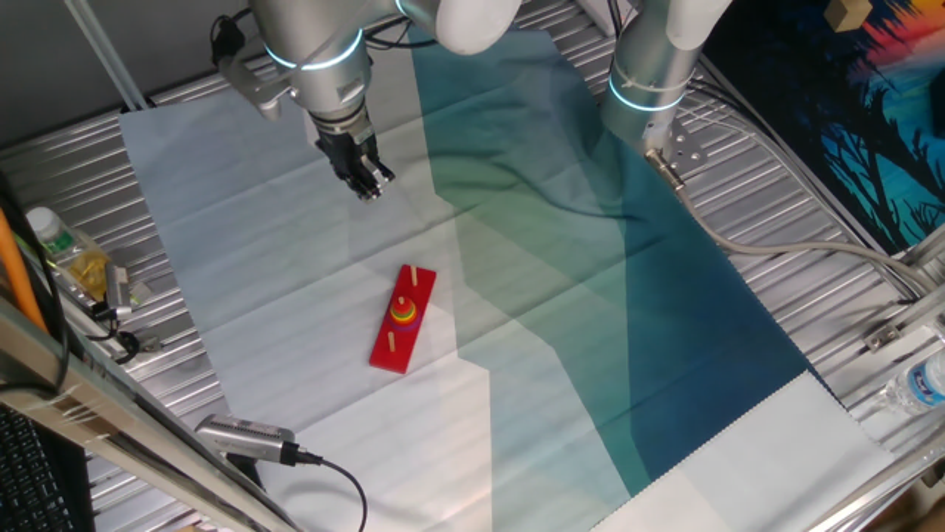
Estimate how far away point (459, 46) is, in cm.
63.4
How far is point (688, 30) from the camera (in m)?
0.938
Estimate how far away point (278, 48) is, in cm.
66.2
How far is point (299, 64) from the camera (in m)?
0.675
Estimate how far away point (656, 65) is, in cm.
100.6
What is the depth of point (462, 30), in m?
0.616
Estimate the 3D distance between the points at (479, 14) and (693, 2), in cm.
40.8
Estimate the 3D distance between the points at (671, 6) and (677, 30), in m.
0.045
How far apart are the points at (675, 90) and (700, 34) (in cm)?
11.1
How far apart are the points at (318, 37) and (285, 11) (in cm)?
4.2
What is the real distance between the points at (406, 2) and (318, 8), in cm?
8.1
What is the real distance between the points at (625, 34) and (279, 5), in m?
0.590
